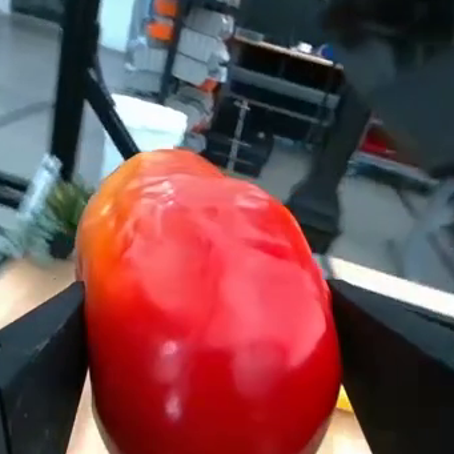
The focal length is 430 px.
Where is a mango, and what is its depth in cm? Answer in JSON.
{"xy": [205, 308], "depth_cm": 7.3}
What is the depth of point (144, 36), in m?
2.442
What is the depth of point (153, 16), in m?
2.396
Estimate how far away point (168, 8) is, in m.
2.344
